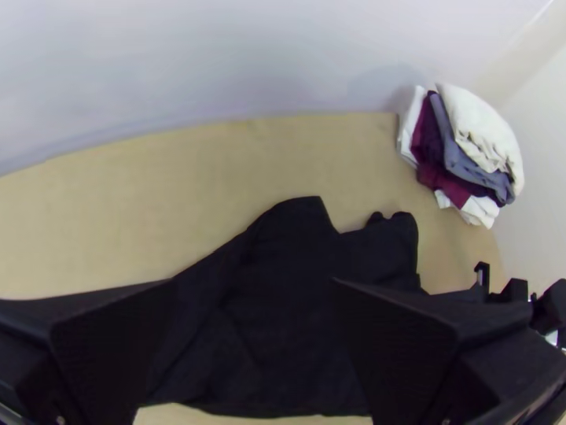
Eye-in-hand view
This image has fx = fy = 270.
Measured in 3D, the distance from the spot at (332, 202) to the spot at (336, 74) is 280 millimetres.
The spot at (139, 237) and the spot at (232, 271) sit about 112 millimetres from each other.
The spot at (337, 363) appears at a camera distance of 294 millimetres.
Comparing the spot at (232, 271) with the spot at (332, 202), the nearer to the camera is the spot at (232, 271).
